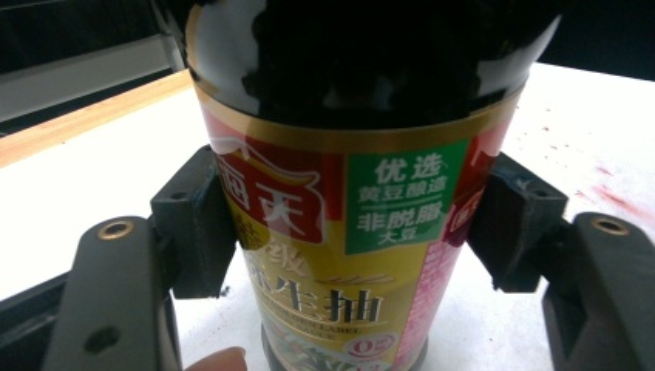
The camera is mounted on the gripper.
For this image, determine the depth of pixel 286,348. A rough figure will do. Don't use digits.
Three inches.
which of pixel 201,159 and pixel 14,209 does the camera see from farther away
Pixel 14,209.
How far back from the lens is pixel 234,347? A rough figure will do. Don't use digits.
Six inches.
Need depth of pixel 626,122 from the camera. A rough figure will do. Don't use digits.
Eleven inches.
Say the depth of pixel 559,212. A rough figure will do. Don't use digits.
Three inches.
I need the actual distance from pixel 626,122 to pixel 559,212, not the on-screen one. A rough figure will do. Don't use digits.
Twelve inches.
